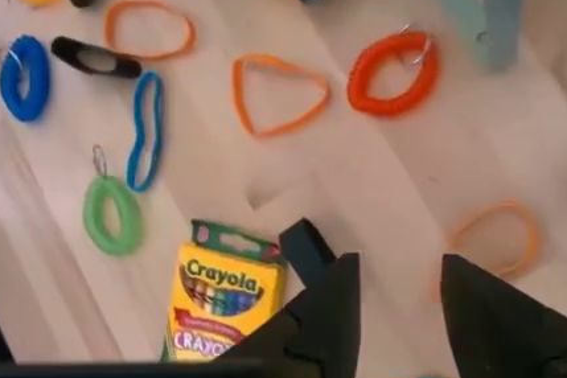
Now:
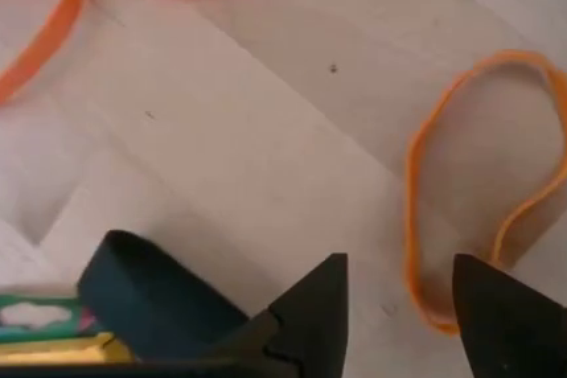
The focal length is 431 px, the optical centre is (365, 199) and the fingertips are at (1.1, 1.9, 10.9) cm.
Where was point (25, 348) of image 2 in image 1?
[229, 257]
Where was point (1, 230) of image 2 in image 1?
[239, 196]
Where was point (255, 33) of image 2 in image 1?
[402, 150]
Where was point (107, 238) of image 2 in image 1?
[301, 221]
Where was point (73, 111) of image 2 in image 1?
[300, 154]
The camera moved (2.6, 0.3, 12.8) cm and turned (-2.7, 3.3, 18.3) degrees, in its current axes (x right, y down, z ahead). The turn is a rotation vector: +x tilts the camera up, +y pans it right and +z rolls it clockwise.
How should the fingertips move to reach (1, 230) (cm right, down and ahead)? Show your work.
In image 1: (239, 196)
Lens distortion: small
Without the rotation = (239, 196) rotated by (2.7, -3.3, -18.3) degrees = (214, 220)
Shift in x = 214 - 1 = 213 px
Pixels from centre = 214 - 365 = -151 px
Depth = (focal length * move right - pixels from centre * move ahead) / shift = (431 * 2.6 - (-151) * 12.8) / 213 = (1120.6 - (-1932.8)) / 213 = 3053.4 / 213 = 14.3 cm
Right of the camera = (x - centre x) * depth / focal length = (1 - 365) * 14.3 / 431 = -12.1 cm
Down from the camera = (y - centre y) * depth / focal length = (230 - 199) * 14.3 / 431 = 1.0 cm
Offset = (right, down, depth) - fingertips = (-12.1, 1.0, 14.3) - (1.1, 1.9, 10.9) = (-13.2, -0.9, 3.4) cm
Between the fingers? no
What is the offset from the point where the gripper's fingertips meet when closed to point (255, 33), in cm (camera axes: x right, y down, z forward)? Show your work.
In image 1: (402, 150)
Lens distortion: small
Without the rotation = (402, 150) rotated by (2.7, -3.3, -18.3) degrees = (357, 124)
Shift in x = 357 - 255 = 102 px
Pixels from centre = 357 - 365 = -8 px
Depth = (focal length * move right - pixels from centre * move ahead) / shift = (431 * 2.6 - (-8) * 12.8) / 102 = (1120.6 - (-102.4)) / 102 = 1223 / 102 = 12.0 cm
Right of the camera = (x - centre x) * depth / focal length = (255 - 365) * 12.0 / 431 = -3.1 cm
Down from the camera = (y - centre y) * depth / focal length = (33 - 199) * 12.0 / 431 = -4.6 cm
Offset = (right, down, depth) - fingertips = (-3.1, -4.6, 12.0) - (1.1, 1.9, 10.9) = (-4.2, -6.5, 1.1) cm
Between the fingers? no
